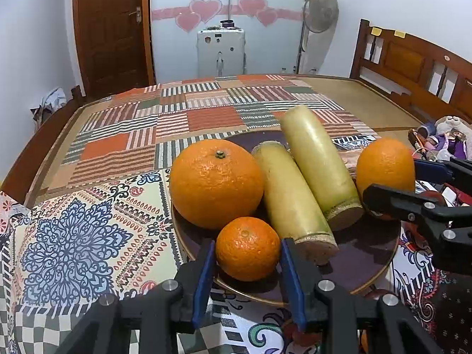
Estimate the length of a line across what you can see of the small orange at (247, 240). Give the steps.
Actual span ~ 3.7 cm
Edge pixels: (247, 216), (247, 281)
Span in the image = 281 - 216 = 65 px
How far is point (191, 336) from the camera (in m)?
0.110
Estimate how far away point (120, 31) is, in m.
1.569
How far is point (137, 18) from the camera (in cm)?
154.8
